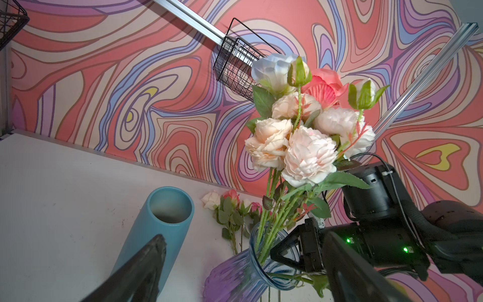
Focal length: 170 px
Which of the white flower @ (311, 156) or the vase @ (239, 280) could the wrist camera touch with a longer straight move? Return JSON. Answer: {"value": "the vase"}
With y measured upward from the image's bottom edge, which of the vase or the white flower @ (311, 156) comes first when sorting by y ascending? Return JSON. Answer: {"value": "the vase"}
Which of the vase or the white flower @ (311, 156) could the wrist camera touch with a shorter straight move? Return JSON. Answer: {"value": "the white flower"}
